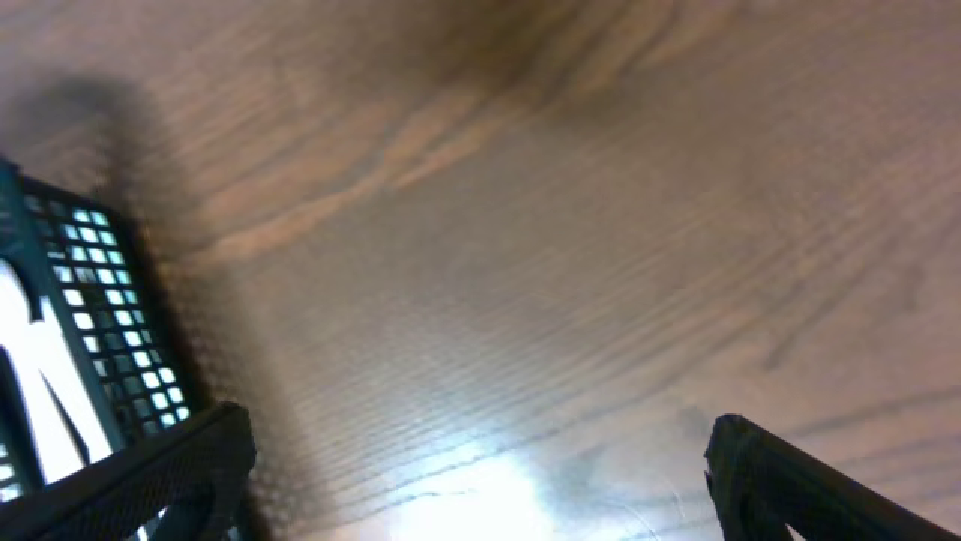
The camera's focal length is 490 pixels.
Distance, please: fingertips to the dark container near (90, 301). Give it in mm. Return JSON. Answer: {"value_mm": 242}
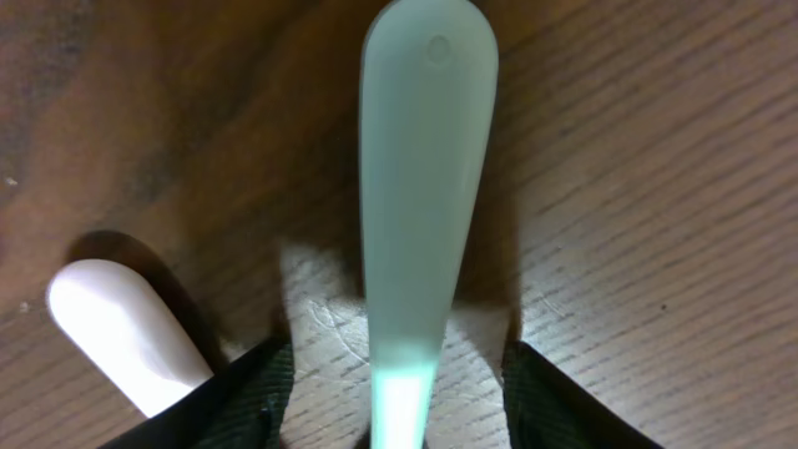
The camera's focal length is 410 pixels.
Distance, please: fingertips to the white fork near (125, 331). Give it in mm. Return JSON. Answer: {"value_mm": 60}
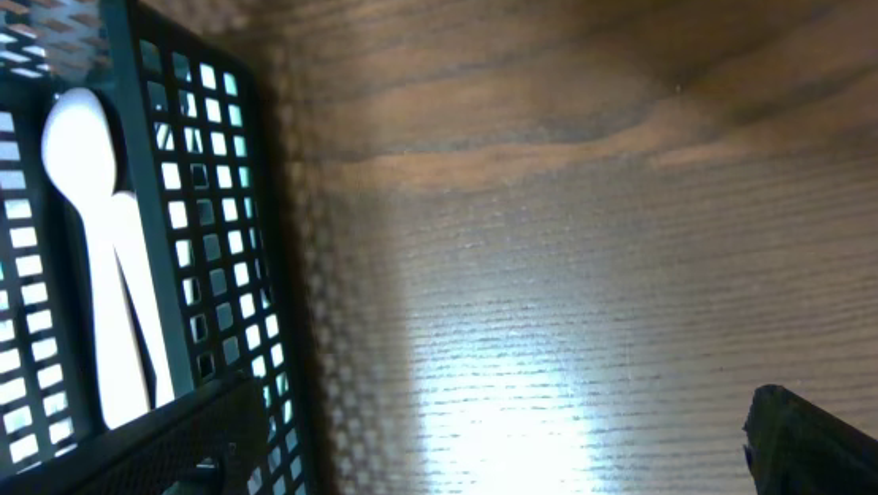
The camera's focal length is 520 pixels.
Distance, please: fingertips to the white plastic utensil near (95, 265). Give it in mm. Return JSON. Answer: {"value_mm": 233}
